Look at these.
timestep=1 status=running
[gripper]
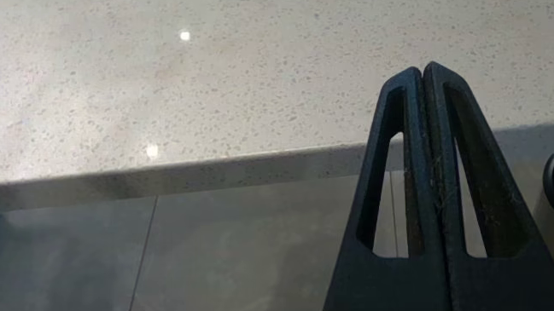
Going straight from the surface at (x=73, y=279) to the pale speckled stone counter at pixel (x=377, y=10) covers 111 cm.
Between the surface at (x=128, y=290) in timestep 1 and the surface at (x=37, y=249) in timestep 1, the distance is 28 cm.
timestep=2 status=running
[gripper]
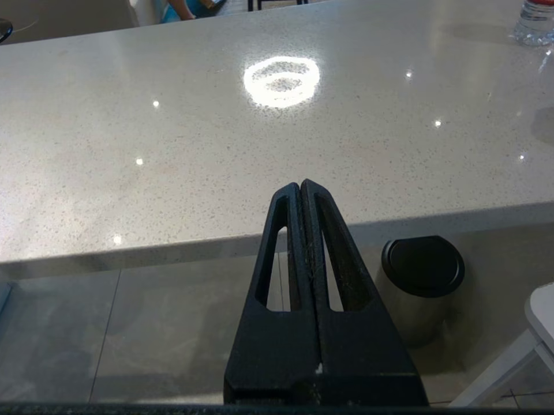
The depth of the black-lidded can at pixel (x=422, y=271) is 92 cm.
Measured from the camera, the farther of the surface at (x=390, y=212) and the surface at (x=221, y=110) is the surface at (x=221, y=110).
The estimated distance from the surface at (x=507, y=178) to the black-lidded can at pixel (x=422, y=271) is 56 cm.
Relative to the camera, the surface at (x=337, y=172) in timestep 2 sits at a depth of 44 cm.
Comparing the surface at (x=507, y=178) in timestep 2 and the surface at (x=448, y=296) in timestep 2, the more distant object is the surface at (x=448, y=296) in timestep 2.
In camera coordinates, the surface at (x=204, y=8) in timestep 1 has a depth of 52 cm.
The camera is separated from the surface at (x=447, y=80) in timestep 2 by 54 cm.
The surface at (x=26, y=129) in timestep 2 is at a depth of 55 cm.
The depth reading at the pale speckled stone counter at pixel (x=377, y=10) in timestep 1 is 46 cm.
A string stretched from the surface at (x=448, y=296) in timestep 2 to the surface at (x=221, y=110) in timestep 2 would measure 72 cm.
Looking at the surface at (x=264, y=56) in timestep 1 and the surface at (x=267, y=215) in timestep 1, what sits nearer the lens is the surface at (x=264, y=56) in timestep 1.
